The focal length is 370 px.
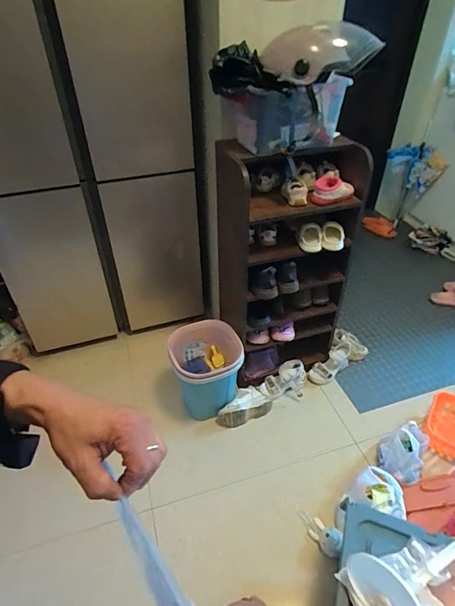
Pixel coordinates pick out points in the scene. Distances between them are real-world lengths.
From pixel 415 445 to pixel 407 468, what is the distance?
83mm

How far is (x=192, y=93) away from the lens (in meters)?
1.665

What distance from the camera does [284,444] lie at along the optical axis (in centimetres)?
153.8

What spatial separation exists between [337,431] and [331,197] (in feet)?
3.121

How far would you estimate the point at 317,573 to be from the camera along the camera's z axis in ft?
3.896

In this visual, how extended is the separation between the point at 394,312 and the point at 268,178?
144.0 centimetres

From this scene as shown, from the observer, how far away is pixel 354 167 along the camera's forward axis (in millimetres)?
1277

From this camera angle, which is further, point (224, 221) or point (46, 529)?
point (224, 221)

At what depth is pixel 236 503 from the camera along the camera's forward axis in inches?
53.52

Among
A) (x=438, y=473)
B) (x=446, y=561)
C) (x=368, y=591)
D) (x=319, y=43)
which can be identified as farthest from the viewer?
(x=438, y=473)

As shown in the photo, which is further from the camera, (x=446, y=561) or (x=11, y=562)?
(x=11, y=562)

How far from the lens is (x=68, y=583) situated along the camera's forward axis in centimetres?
124.2

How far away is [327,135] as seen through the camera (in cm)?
120.3

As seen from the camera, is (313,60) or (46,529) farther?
(46,529)

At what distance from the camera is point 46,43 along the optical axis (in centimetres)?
83.2

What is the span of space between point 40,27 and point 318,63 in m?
0.763

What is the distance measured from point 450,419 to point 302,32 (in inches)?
61.67

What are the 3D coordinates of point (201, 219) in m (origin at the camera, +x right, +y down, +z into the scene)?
(-0.136, -0.439, 1.942)

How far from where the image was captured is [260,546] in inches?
50.07

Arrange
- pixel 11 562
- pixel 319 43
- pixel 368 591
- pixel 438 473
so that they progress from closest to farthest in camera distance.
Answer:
pixel 368 591 → pixel 319 43 → pixel 11 562 → pixel 438 473

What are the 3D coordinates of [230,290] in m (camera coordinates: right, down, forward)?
(0.015, -0.058, 1.756)

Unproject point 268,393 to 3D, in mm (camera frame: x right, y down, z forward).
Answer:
(179, 400, 1658)

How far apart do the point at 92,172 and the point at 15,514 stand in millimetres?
1251
